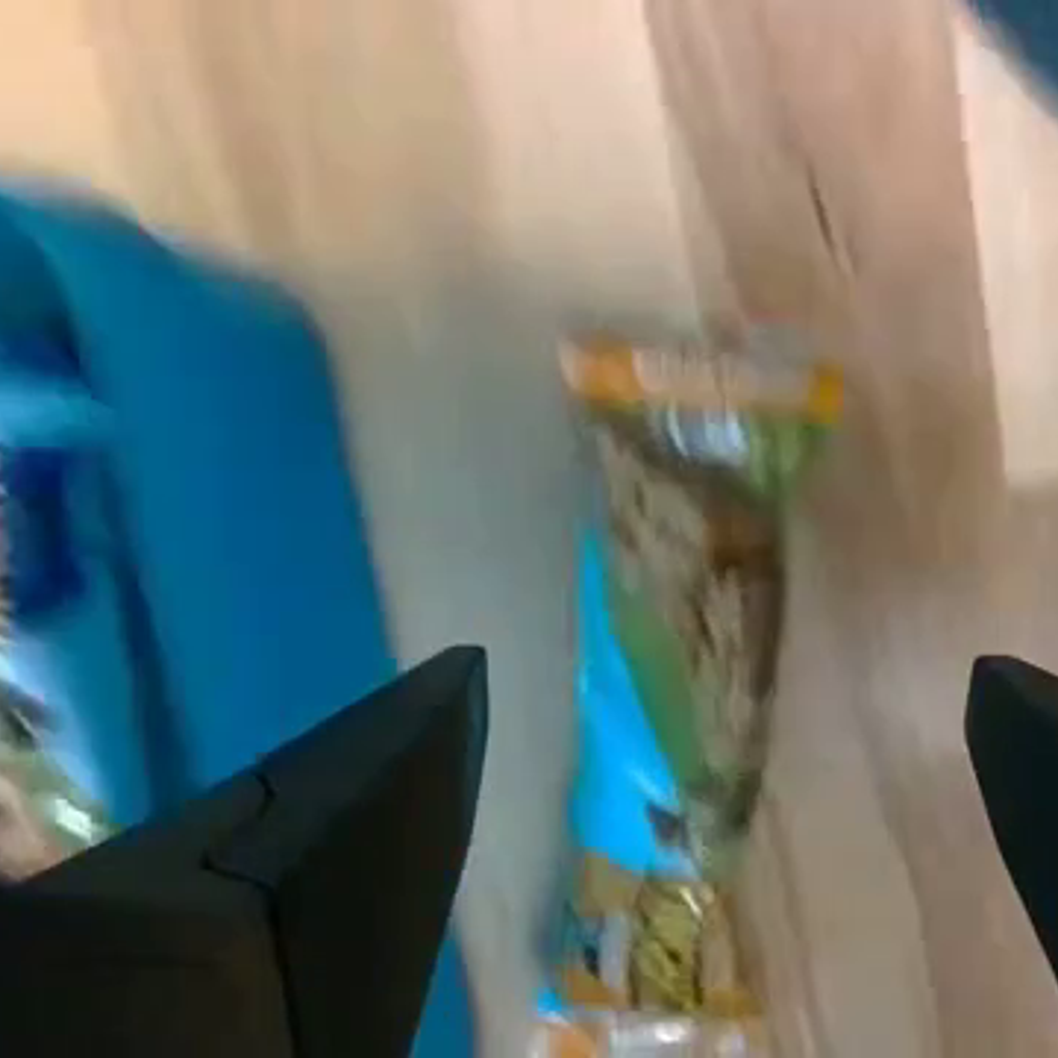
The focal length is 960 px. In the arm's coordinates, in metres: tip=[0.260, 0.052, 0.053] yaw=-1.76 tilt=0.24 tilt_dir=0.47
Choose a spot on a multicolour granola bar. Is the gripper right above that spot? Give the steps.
Multicolour granola bar: at (677, 692)
Spot straight below the gripper: (765, 613)
Offset right in the image ≈ -0.013 m
Offset up in the image ≈ -0.012 m
Image right, in the arm's axes = (cos(yaw), sin(yaw)) = (cos(-1.76), sin(-1.76)) = (-0.188, -0.982)
Image up, in the arm's axes = (-sin(yaw), cos(yaw)) = (0.982, -0.188)
Move = offset right * image right + offset up * image up = -0.013 * (-0.188, -0.982) + (-0.012) * (0.982, -0.188) = (-0.009, 0.015) m
New position = tip + move = (0.260, 0.052) + (-0.009, 0.015) = (0.251, 0.067) m
Distance to move = sqrt((-0.009)^2 + 0.015^2) = 0.017 m
Lined up (within 0.02 m)? 0.017 < 0.02, so yes
